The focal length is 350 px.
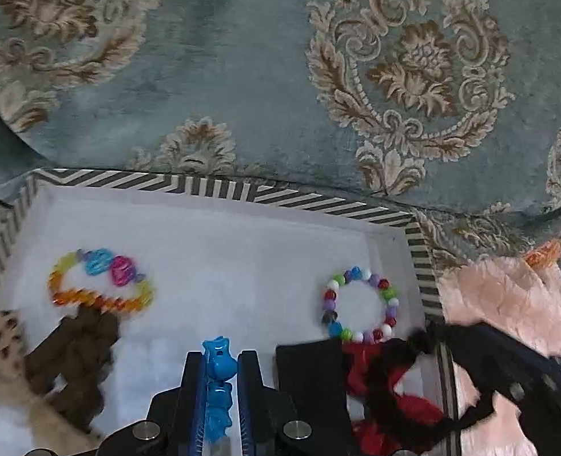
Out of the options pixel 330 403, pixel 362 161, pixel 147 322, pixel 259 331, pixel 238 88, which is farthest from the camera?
pixel 362 161

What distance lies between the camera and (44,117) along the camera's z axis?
223 mm

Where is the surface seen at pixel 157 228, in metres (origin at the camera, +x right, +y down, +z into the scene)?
(-0.094, -0.001, 0.258)

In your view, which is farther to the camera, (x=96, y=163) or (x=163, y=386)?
(x=96, y=163)

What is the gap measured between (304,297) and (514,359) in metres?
0.170

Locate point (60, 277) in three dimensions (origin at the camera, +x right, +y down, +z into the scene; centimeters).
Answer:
(-15.3, 3.2, 21.0)

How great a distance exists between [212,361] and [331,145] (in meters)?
0.215

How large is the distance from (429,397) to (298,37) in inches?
11.46

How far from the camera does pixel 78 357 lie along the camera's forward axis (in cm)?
17.1

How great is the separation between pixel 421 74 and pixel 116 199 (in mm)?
280

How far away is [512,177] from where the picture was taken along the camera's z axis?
332 millimetres

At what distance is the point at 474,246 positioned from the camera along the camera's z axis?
323mm

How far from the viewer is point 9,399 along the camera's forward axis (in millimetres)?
133

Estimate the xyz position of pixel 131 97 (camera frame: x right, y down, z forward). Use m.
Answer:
(-0.111, -0.106, 0.245)

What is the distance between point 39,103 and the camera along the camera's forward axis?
21.7 cm

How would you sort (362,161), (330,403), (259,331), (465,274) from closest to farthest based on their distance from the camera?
1. (330,403)
2. (259,331)
3. (362,161)
4. (465,274)

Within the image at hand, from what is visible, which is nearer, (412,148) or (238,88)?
(238,88)

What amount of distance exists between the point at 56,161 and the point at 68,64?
0.081m

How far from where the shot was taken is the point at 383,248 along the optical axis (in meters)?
0.308

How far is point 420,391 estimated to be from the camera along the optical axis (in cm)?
23.9

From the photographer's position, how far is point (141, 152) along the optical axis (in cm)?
25.8

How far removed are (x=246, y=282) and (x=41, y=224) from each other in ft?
0.546

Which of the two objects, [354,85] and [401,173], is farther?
[401,173]
